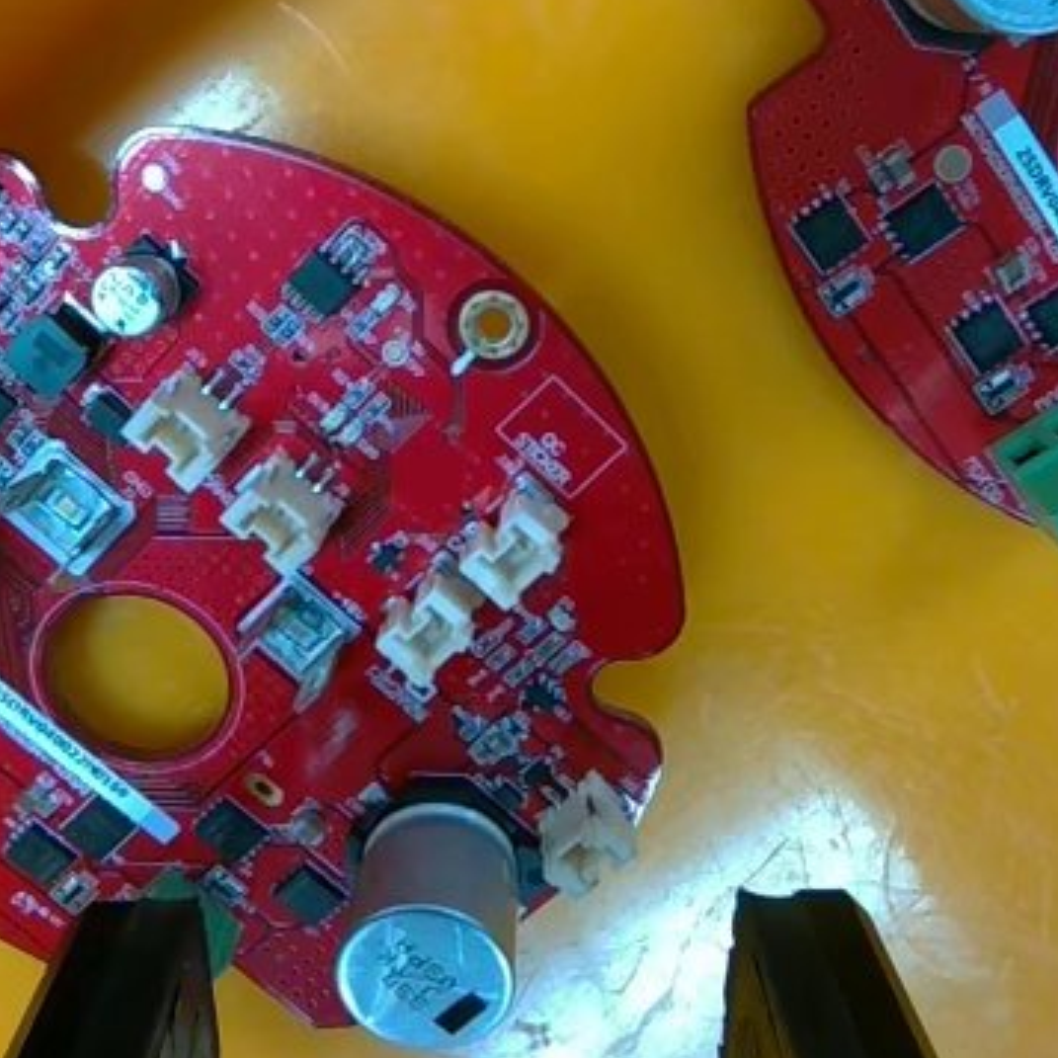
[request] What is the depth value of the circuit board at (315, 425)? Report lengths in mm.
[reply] 105 millimetres.
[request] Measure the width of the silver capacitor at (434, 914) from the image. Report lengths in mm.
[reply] 15 millimetres.
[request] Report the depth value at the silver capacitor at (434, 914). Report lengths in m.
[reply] 0.101 metres.
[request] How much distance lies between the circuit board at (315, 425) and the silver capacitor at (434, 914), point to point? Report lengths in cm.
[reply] 4.4 centimetres.
